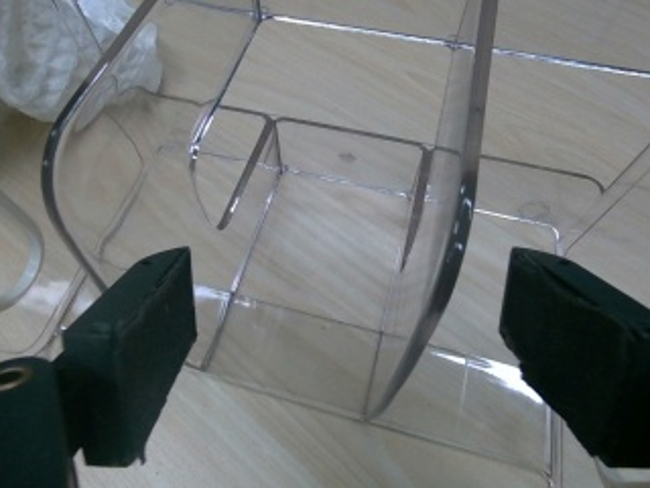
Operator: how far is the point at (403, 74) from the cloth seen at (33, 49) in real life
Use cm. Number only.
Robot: 21.8
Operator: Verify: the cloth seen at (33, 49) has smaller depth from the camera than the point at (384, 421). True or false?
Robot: False
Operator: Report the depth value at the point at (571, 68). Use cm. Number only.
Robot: 29.7
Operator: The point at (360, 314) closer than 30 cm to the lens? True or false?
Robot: True
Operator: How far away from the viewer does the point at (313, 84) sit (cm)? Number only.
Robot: 29.1
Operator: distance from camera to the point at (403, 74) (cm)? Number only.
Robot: 29.4
